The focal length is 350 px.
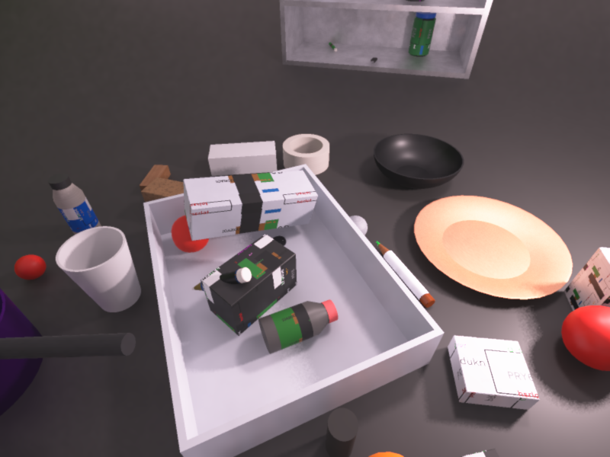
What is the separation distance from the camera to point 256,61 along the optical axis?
4.515ft

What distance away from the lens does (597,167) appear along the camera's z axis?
0.793 m

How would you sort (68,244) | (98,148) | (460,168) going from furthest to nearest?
(98,148) > (460,168) > (68,244)

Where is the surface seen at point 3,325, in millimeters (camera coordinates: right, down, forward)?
(-345, 111, 395)

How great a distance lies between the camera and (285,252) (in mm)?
497

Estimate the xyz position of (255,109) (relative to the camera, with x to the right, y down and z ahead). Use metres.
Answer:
(-0.148, -0.359, 1.040)

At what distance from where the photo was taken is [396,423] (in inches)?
15.71

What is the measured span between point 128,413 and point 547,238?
0.688m

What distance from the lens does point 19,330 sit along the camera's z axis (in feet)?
1.385

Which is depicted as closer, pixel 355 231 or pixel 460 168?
pixel 355 231

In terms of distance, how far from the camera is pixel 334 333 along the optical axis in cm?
48.1

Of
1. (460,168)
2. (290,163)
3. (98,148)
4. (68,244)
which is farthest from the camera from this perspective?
(98,148)

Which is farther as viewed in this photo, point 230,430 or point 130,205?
point 130,205

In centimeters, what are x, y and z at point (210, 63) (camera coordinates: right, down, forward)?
(-37.0, -64.9, 135.8)

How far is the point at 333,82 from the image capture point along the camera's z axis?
119.9 centimetres

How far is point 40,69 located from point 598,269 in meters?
1.768

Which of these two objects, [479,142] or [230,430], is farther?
[479,142]

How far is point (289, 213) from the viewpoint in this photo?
22.72 inches

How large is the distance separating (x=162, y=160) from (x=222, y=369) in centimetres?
56.6

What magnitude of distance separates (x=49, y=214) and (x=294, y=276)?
521 mm

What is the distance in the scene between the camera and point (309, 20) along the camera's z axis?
146.1cm

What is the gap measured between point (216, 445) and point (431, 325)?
265 millimetres

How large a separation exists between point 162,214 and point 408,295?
1.408 ft
